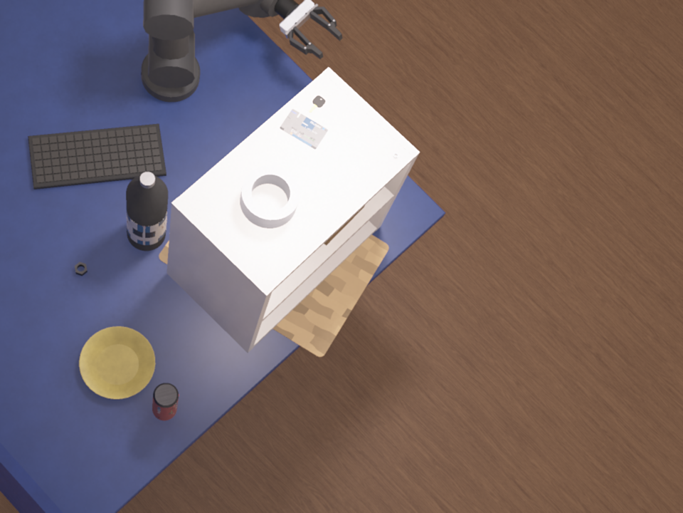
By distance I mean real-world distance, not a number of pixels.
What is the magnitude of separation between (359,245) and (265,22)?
1318 mm

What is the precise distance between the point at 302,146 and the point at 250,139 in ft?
0.344

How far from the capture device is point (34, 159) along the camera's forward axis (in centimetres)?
271.6

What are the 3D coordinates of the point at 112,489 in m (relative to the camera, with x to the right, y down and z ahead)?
(-0.482, 0.491, 2.509)

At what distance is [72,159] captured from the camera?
272.7 cm

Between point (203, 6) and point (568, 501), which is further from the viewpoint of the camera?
point (568, 501)

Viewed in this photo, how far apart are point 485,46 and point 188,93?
1.430 metres

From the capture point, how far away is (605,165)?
3.860 m

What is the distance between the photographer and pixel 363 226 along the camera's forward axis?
109.70 inches

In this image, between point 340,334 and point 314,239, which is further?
point 340,334

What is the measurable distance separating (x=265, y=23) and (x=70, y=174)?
1.308 metres

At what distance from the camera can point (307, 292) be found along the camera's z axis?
270.9 centimetres

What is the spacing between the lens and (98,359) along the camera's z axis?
259.4cm

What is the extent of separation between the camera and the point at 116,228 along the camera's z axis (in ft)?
8.878

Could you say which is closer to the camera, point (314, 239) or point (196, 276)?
point (314, 239)

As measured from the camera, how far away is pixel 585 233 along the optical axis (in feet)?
12.355

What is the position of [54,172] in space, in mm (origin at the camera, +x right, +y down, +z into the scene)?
(-654, -190, 2709)
